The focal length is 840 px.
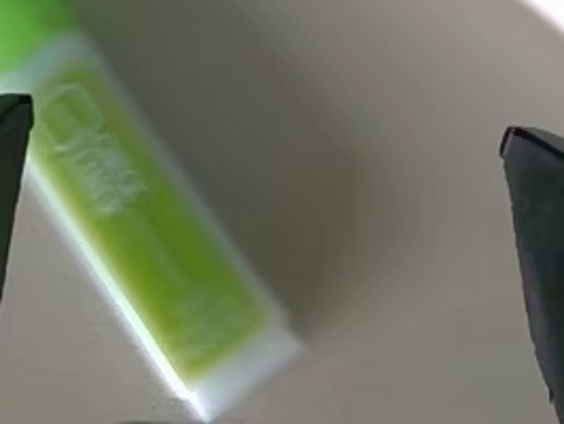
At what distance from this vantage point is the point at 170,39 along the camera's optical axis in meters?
0.178

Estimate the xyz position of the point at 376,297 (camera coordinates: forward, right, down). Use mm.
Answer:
(164, 18, 16)

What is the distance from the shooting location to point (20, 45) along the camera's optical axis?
0.170 m

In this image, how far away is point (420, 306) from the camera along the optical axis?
16.3 cm

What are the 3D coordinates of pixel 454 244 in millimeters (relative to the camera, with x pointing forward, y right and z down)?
(163, 32, 6)

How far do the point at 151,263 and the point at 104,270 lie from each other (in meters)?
0.010

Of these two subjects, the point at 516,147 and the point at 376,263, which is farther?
the point at 376,263

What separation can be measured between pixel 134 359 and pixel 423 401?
55 mm

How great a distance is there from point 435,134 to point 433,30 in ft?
0.072

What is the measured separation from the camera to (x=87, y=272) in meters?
0.173

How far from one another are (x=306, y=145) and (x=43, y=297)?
0.205 feet

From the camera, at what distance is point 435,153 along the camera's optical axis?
0.166 metres

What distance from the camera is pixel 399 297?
164 millimetres

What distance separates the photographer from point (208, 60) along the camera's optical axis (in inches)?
6.93

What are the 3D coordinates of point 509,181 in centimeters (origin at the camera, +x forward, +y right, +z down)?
(12.3, 3.2, -0.5)

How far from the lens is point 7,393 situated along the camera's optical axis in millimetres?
171

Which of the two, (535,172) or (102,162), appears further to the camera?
(102,162)

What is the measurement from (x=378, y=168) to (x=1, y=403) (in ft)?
0.293

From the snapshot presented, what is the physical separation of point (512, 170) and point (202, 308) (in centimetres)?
6.6

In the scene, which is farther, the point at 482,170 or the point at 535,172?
the point at 482,170

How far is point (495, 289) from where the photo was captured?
0.161 metres
